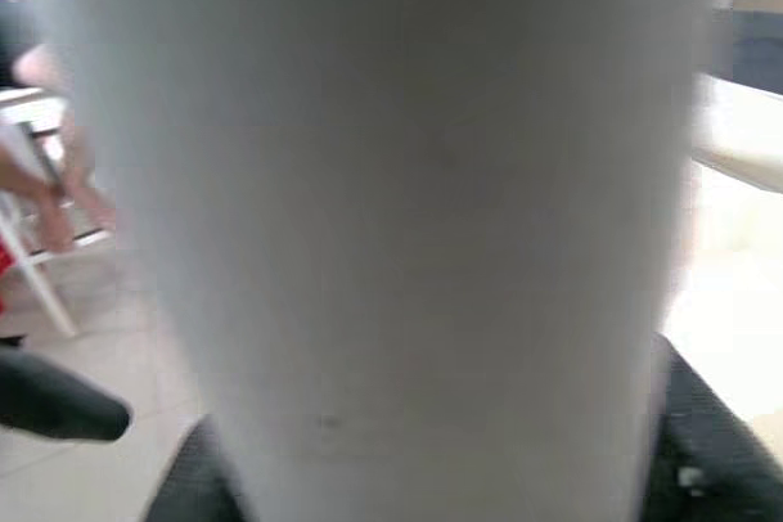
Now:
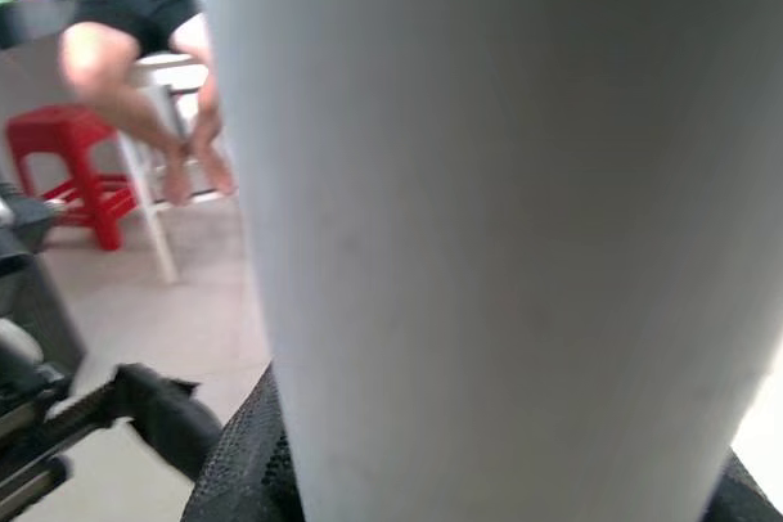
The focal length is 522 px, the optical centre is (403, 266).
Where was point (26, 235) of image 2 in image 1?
out of view
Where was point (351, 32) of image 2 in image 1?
out of view
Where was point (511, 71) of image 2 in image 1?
out of view
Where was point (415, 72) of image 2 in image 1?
out of view
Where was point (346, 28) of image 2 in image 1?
out of view
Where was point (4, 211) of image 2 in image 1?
out of view
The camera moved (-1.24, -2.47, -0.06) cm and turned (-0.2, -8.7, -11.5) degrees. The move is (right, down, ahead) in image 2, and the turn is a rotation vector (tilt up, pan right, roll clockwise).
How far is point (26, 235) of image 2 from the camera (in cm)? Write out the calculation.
Same point in image 1: out of view, so can't triangulate
Depth by eye ≈ 14.8 cm
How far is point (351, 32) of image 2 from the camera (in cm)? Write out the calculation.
Same point in image 1: out of view, so can't triangulate
Depth by eye ≈ 3.6 cm
